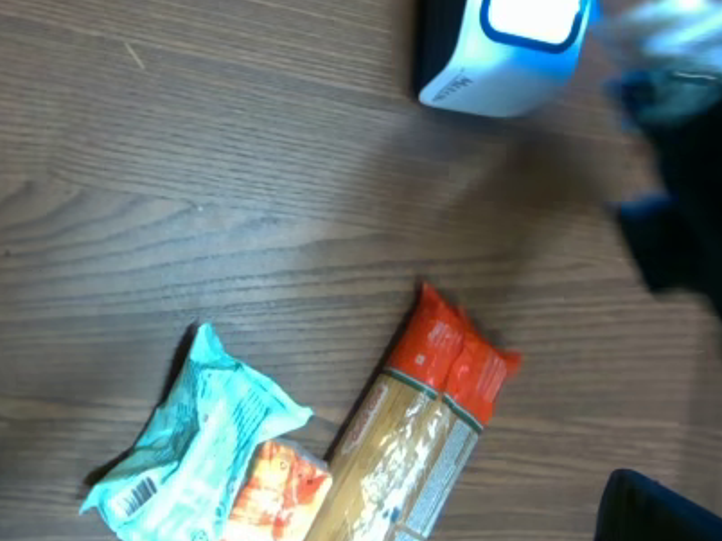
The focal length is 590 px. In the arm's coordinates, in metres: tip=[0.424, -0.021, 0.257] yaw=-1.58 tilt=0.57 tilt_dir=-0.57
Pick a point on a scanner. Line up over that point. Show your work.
Scanner: pixel (505, 36)
Spot straight below the gripper: (132, 360)
Gap right in the picture ≈ 0.209 m
Gap up in the picture ≈ 0.197 m
Picture right, in the arm's axes = (cos(yaw), sin(yaw)) = (cos(-1.58), sin(-1.58)) = (-0.009, -1.000)
Picture up, in the arm's axes = (-sin(yaw), cos(yaw)) = (1.000, -0.009)
Move = gap right × picture right + gap up × picture up = 0.209 × (-0.009, -1.000) + 0.197 × (1.000, -0.009) = (0.195, -0.211) m
Goal = tip + move = (0.424, -0.021) + (0.195, -0.211) = (0.619, -0.232) m
Distance to move = √(0.195² + (-0.211)²) = 0.287 m
Lined up already (within 0.02 m)? 0.287 ≥ 0.02, so no
